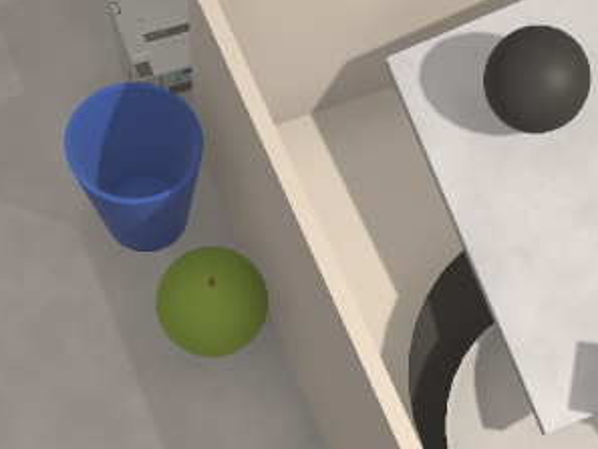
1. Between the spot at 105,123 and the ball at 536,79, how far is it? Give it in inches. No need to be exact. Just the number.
9
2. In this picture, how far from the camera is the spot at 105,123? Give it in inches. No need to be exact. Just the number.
23
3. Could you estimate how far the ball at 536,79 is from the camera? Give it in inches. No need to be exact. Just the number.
21
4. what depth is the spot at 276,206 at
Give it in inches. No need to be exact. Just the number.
20
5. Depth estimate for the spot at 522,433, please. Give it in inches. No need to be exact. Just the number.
23
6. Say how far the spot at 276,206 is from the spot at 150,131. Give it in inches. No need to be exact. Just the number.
6
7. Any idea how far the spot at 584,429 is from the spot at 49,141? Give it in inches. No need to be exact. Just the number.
15
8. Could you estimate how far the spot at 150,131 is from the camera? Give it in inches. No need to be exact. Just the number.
24
